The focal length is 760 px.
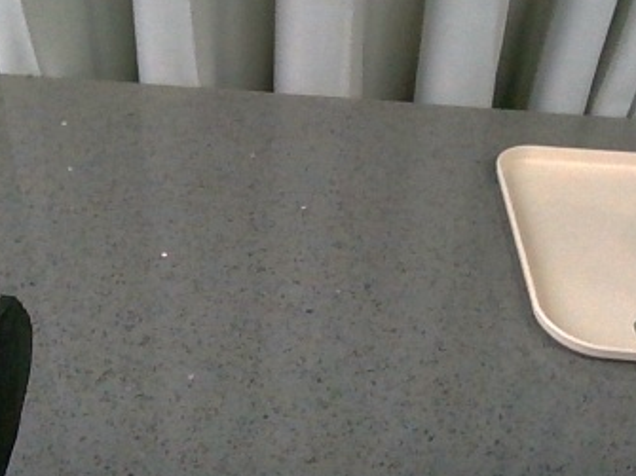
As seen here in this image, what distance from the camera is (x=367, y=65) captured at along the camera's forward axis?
676 millimetres

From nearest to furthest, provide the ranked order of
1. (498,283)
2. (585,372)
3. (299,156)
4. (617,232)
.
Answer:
(585,372) < (498,283) < (617,232) < (299,156)

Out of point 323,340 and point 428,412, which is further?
point 323,340

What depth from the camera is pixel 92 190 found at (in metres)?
0.543

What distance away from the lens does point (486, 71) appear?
0.664 meters

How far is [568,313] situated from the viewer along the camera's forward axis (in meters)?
0.465

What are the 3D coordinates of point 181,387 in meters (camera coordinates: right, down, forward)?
(-0.071, 0.077, 0.398)

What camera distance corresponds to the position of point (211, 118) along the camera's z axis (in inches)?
25.40

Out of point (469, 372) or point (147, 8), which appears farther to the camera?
point (147, 8)

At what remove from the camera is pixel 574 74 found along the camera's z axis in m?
0.645

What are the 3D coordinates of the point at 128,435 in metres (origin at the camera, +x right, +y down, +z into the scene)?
(-0.093, 0.096, 0.373)

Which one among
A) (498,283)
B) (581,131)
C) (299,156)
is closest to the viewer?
(498,283)

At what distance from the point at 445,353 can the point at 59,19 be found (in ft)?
1.483

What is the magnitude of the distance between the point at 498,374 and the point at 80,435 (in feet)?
0.716

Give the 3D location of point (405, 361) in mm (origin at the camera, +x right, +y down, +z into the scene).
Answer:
(47, 66, 425)

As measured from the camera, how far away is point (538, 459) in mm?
379

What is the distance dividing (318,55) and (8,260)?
1.053 ft

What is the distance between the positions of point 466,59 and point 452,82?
0.025m

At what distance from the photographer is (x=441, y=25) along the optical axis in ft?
2.111

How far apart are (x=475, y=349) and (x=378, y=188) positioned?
0.169 m

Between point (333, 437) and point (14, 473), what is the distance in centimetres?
15.1

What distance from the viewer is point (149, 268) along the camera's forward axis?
47.4 cm
